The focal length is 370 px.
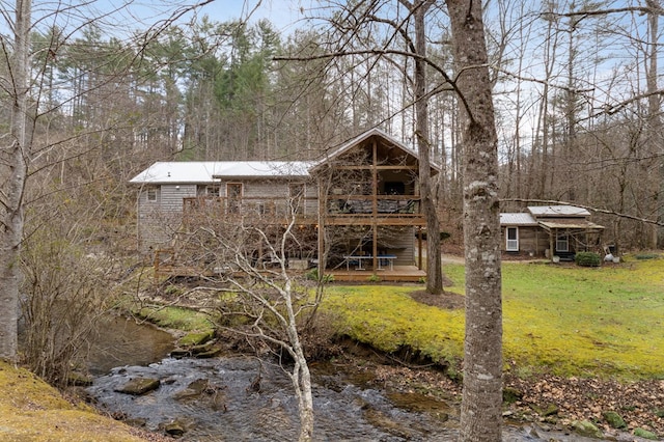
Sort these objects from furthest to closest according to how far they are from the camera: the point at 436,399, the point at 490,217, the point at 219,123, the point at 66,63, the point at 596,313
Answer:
the point at 219,123 → the point at 596,313 → the point at 436,399 → the point at 66,63 → the point at 490,217

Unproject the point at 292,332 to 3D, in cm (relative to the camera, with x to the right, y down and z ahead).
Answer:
(-38, 105, 346)

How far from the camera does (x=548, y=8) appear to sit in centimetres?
315

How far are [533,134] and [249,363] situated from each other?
965 inches

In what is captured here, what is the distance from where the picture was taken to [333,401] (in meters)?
6.82

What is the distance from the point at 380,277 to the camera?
1406 cm

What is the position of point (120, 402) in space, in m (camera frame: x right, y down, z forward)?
(-3.71, 3.18, 6.44)

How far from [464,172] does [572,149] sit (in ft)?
29.9

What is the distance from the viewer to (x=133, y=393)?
22.2 feet

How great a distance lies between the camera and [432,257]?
11234 mm

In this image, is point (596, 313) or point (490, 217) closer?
point (490, 217)

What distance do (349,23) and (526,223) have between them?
2138 cm

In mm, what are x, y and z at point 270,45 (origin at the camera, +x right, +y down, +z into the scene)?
(-583, -1660, 3459)

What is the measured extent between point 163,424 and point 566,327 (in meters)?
8.55

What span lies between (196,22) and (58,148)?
477 centimetres

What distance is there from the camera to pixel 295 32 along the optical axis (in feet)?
10.3

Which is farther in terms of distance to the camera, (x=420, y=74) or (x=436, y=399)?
(x=420, y=74)

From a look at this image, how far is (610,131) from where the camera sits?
4.25 meters

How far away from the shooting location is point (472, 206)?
8.02 feet

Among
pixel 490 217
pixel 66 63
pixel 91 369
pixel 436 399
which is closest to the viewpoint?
pixel 490 217

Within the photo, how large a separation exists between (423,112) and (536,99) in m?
7.42

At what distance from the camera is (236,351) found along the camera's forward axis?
934 centimetres

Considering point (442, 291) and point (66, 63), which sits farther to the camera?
point (442, 291)
